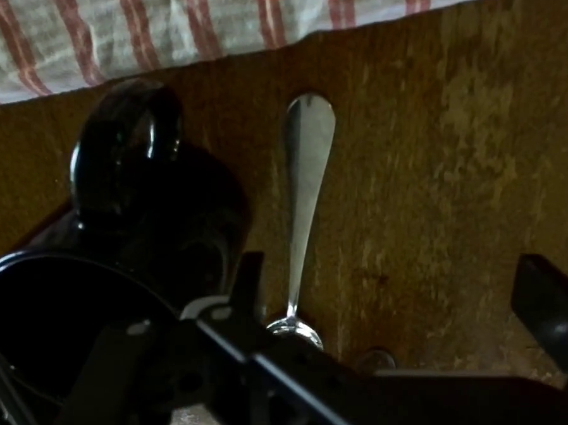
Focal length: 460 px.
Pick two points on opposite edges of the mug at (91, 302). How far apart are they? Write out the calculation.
Actual span ~ 12.4 cm
Edge pixels: (32, 390), (196, 148)
Apparent span = sqrt((196 - 32)**2 + (390 - 148)**2) = 292 px
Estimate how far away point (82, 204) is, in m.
0.154
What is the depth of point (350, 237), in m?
0.246
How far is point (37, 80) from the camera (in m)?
0.207
